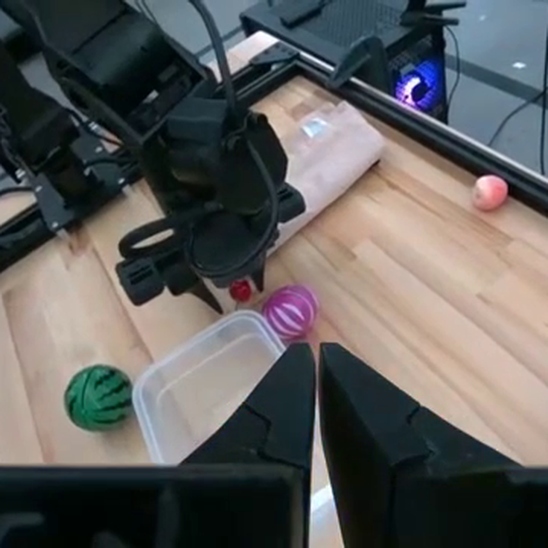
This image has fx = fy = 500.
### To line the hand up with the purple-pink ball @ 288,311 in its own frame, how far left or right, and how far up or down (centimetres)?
Go 0.1 cm to the right and 12.6 cm down.

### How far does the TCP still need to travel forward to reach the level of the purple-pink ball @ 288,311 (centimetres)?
30.8 cm in the pointing direction.

